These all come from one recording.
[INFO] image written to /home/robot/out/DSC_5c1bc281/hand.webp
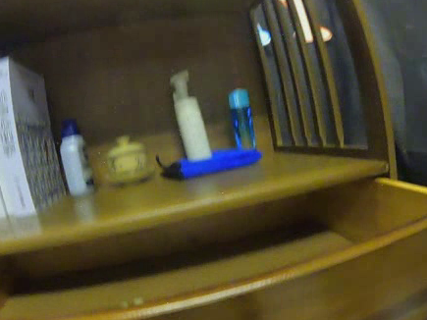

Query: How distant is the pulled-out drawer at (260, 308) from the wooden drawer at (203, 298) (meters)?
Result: around 0.027 meters
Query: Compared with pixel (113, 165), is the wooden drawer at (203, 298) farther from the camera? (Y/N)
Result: N
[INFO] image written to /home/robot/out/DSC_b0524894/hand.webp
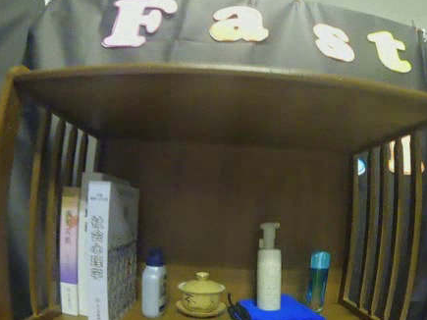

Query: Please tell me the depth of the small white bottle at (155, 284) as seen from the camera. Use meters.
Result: around 0.474 meters
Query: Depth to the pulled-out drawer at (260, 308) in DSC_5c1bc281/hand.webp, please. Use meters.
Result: around 0.127 meters
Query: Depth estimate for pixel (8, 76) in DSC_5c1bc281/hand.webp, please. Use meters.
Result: around 0.366 meters
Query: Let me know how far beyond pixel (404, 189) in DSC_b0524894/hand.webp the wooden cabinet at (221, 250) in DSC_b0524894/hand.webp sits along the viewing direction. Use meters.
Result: around 0.145 meters
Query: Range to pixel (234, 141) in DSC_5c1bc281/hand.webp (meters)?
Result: around 0.659 meters
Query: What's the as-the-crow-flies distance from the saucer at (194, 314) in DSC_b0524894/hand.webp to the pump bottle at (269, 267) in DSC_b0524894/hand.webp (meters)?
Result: around 0.163 meters
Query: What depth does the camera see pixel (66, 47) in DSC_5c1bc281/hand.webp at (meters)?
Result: around 0.573 meters
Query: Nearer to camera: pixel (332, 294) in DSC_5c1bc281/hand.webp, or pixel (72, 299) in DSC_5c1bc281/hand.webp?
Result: pixel (332, 294) in DSC_5c1bc281/hand.webp
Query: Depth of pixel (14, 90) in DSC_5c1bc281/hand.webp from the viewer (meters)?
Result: around 0.382 meters
